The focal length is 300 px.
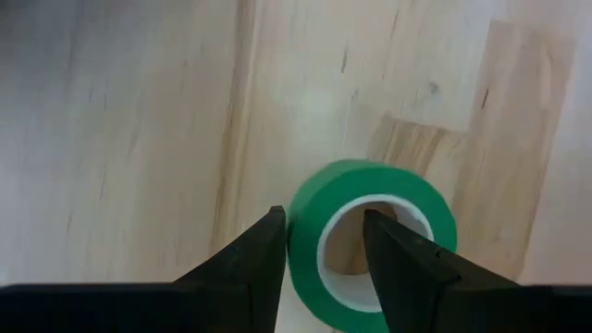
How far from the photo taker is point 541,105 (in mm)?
133

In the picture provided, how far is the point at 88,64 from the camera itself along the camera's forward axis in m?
0.111

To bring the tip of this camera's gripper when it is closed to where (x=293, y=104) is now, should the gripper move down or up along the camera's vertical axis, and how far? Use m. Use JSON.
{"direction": "up", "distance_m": 0.045}

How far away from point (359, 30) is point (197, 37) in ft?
0.209

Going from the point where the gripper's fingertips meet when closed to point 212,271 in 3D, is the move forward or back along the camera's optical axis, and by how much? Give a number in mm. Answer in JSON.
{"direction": "back", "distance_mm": 47}

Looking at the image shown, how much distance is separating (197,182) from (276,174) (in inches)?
1.22

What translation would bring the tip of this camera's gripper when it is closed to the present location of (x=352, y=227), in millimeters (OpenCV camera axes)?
(13, 5, 16)

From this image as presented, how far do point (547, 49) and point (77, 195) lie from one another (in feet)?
0.676

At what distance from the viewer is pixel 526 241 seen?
136 mm

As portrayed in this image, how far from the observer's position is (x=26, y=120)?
0.109m

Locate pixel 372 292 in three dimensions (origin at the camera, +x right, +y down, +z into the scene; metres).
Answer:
(0.030, 0.050, 0.120)

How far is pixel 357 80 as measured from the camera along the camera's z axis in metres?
0.122

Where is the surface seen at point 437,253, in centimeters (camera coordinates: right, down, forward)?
(3.3, 2.0, 7.1)

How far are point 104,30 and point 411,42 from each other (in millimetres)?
119

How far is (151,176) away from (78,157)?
2.8 cm

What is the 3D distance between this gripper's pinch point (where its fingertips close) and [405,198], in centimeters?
3.1

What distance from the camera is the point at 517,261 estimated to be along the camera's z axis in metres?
0.136

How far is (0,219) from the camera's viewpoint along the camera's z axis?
0.368 ft

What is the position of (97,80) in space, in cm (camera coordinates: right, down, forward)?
(-7.6, -3.3, 11.2)

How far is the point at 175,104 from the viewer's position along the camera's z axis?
11.5 centimetres

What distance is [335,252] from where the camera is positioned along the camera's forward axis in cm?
12.6

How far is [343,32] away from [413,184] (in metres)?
0.066
